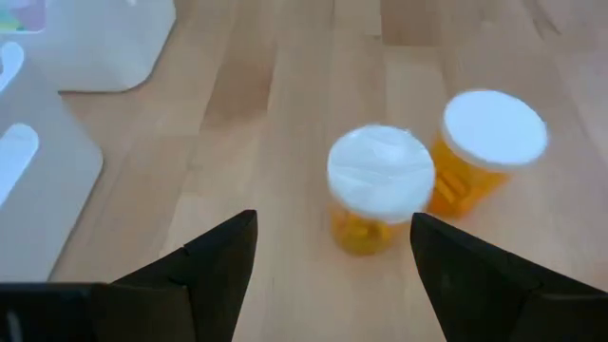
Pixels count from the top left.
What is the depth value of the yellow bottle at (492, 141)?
134 millimetres

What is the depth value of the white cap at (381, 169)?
122 millimetres

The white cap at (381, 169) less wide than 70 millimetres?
yes

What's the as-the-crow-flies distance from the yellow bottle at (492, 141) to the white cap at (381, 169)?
55 millimetres

